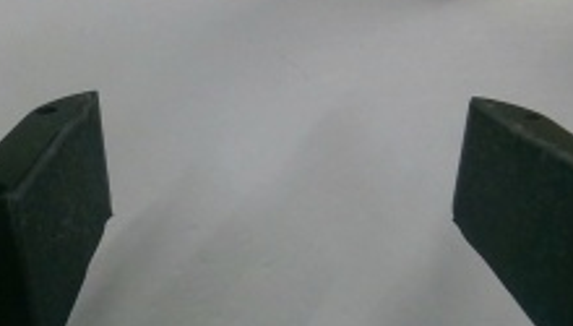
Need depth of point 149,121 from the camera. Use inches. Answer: 5.4
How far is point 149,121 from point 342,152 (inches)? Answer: 1.9
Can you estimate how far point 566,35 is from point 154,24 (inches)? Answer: 4.7
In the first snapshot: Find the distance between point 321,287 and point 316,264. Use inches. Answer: 0.2
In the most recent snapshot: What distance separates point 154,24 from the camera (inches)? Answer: 6.0
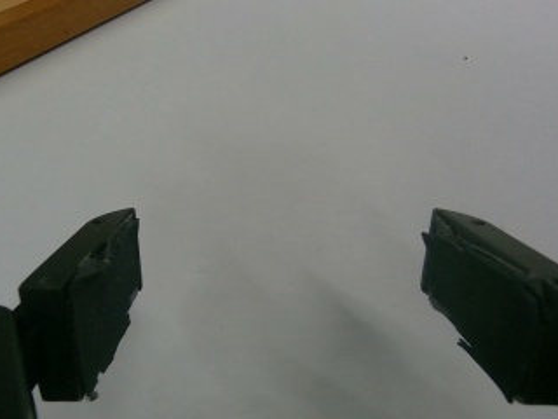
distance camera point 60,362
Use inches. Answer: 2.4
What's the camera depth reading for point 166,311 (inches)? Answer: 4.8
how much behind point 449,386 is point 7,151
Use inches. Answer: 0.9
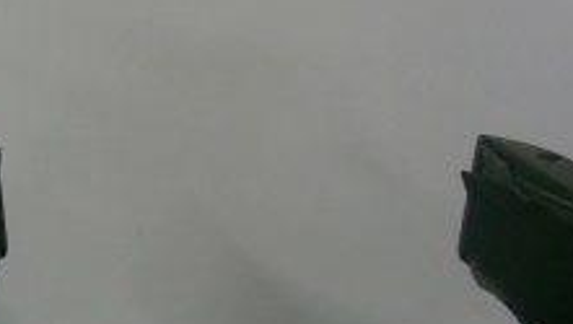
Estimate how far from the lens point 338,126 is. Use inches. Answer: 6.9
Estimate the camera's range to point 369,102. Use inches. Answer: 7.2
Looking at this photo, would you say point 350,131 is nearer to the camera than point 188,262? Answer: No
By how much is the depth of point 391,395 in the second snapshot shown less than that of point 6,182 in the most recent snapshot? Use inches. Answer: 1.0
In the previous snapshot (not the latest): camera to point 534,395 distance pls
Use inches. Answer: 2.7
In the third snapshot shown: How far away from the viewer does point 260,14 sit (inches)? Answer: 7.6
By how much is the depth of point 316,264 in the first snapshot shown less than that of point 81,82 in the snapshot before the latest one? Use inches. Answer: 1.8
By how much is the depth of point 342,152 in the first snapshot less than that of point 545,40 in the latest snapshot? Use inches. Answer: 2.8
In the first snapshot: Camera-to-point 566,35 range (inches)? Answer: 6.7
